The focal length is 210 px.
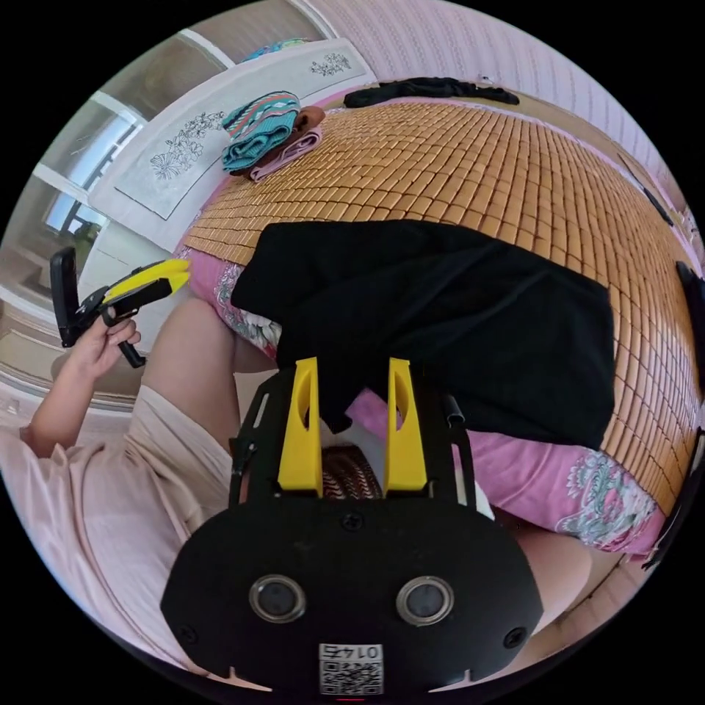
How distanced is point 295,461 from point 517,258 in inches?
9.93

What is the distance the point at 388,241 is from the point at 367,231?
37 millimetres

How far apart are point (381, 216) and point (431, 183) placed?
0.348 feet

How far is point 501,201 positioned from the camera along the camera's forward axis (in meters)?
0.193

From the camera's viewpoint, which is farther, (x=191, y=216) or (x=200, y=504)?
(x=191, y=216)

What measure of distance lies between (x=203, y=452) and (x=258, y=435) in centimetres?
23.9

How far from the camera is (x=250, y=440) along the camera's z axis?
0.235 ft

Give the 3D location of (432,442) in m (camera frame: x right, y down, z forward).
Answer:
(0.030, 0.031, 0.070)

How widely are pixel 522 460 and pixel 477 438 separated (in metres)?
0.053

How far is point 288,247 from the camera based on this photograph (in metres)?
0.269

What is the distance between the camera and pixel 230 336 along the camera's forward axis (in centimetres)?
39.6

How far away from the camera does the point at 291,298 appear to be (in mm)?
249

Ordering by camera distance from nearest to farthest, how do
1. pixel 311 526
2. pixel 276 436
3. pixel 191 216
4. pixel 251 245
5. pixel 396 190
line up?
1. pixel 311 526
2. pixel 276 436
3. pixel 396 190
4. pixel 251 245
5. pixel 191 216

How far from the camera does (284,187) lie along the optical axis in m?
0.357

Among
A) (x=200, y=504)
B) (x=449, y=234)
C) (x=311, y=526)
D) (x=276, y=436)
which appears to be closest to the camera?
(x=311, y=526)

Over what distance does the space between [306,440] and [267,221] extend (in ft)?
1.424

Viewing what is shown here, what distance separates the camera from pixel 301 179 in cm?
34.4

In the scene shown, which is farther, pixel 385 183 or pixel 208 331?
pixel 208 331

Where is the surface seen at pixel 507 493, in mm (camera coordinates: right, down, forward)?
(155, 134, 144)

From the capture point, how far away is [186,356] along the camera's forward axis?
11.18 inches

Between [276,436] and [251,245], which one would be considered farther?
[251,245]

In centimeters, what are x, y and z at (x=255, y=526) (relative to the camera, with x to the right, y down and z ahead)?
(-2.6, 4.4, 4.1)

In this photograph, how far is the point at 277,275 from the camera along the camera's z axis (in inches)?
10.38
